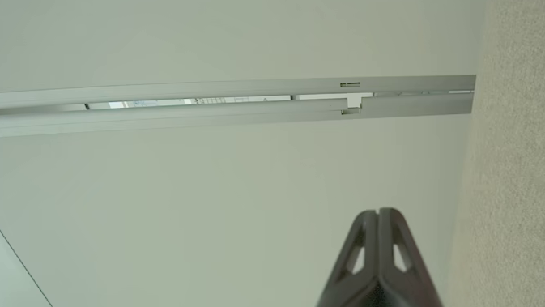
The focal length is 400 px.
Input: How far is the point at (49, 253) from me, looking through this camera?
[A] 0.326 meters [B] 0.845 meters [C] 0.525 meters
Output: [B]
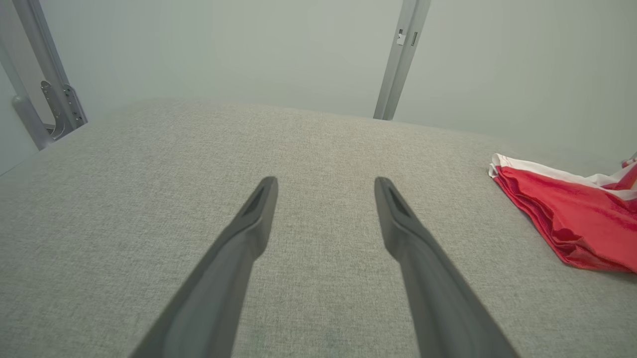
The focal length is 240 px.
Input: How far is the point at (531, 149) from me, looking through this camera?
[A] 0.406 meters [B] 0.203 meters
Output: [A]
